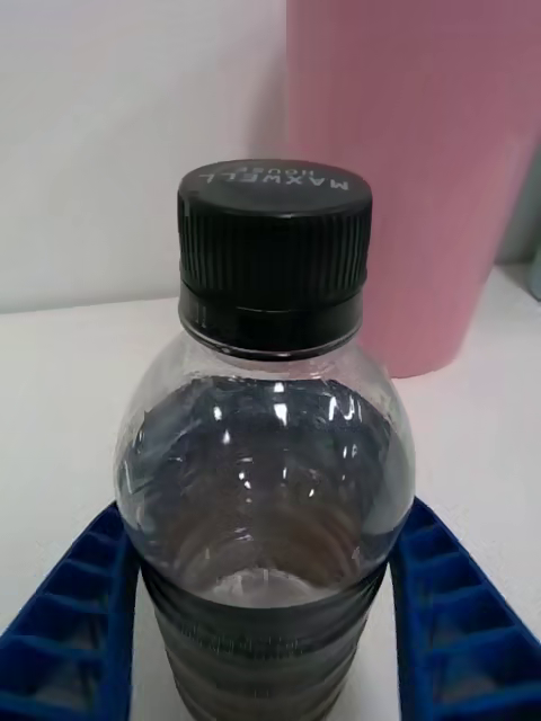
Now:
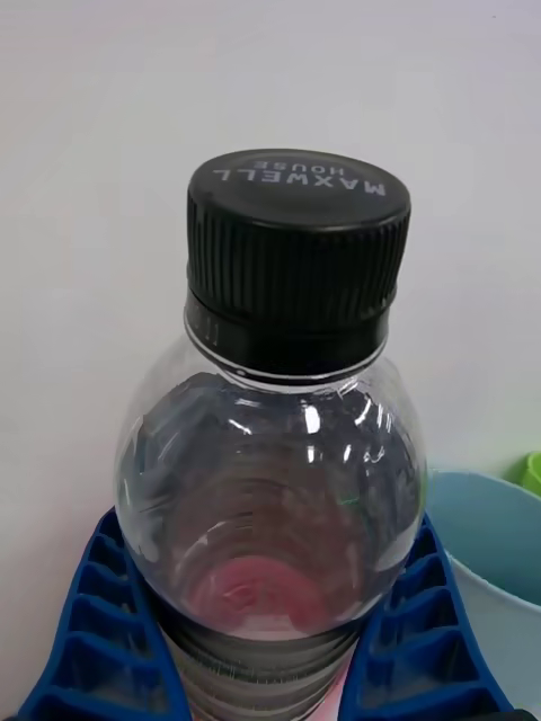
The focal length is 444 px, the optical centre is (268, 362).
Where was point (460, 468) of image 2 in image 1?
out of view
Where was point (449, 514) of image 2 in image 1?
out of view
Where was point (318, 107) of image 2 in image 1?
out of view
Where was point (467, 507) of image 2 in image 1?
out of view
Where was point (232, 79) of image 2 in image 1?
out of view
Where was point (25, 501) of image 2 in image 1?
out of view
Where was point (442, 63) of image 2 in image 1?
out of view
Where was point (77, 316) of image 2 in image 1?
out of view
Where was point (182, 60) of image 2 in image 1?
out of view
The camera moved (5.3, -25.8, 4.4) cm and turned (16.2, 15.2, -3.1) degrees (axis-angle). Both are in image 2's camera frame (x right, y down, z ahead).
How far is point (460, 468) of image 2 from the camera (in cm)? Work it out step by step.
Same point in image 1: out of view, so can't triangulate
Depth ≈ 45.4 cm
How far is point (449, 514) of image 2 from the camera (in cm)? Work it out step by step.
Same point in image 1: out of view, so can't triangulate
Depth ≈ 43.6 cm
